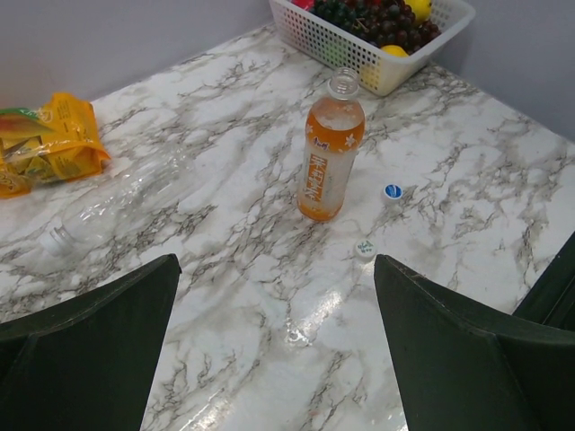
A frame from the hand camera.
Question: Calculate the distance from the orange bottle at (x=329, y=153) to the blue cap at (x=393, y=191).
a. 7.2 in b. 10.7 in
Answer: a

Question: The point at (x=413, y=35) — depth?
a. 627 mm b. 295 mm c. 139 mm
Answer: a

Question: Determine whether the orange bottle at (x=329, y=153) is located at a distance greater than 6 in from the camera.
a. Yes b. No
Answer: a

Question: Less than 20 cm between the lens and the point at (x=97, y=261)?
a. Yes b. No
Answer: b

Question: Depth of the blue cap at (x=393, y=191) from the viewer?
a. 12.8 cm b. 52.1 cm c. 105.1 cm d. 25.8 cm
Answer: b

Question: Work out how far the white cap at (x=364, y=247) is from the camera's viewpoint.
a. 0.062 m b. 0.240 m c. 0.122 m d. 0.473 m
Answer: d

